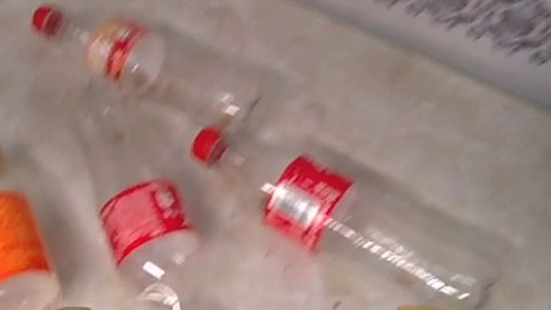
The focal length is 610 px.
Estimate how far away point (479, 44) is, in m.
0.567
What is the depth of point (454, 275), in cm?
46.0
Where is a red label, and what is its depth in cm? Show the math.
Pixel: (141, 213)
Endpoints: (108, 233), (180, 199)
Size in the image = √((180 - 108)² + (233 - 199)²) = 80 px
True size ≈ 5.8 cm
Depth = focal length × true size / size in the image = 610 × 5.8 / 80 = 44.2 cm
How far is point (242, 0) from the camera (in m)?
0.655
